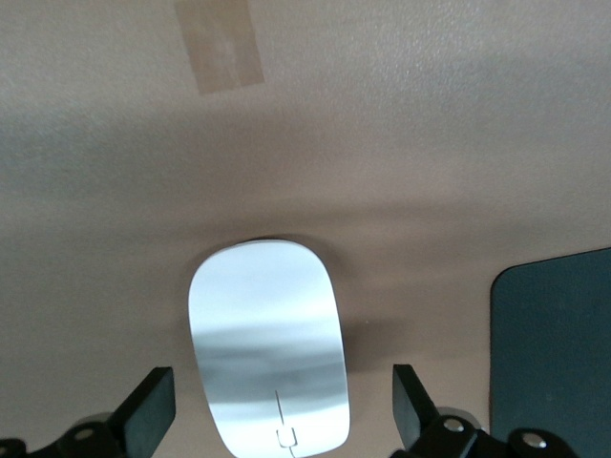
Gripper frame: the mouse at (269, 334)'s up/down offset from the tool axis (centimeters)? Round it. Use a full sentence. To bring the jaws onto the mouse at (269, 334) vertically in the wrist view, the gripper should travel 2 cm up.
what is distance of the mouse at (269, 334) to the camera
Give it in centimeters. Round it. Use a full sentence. The depth of the mouse at (269, 334) is 15 cm.
